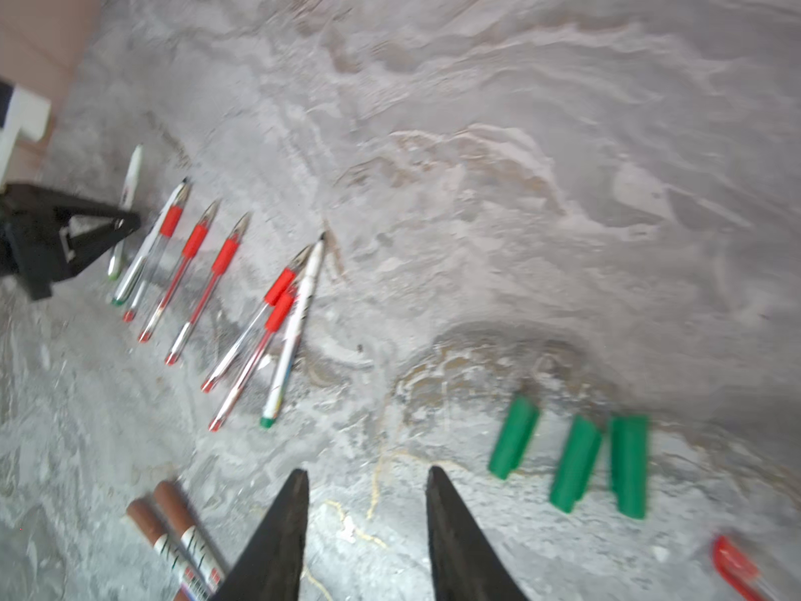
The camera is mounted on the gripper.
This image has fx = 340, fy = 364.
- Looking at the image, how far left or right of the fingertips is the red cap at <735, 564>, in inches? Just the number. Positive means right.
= +5.9
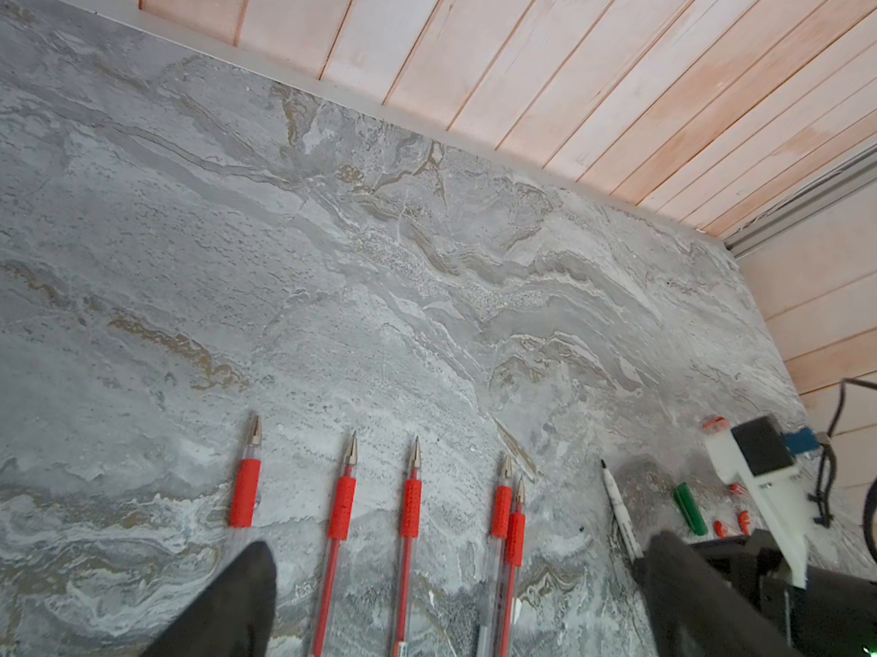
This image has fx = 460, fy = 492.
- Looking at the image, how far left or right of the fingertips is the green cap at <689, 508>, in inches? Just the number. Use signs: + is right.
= +8.0
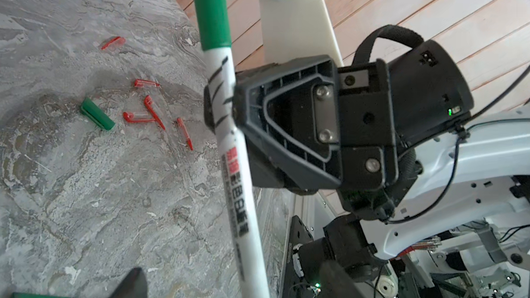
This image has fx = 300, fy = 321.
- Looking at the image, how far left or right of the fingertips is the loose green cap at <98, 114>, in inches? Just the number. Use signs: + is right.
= -5.9
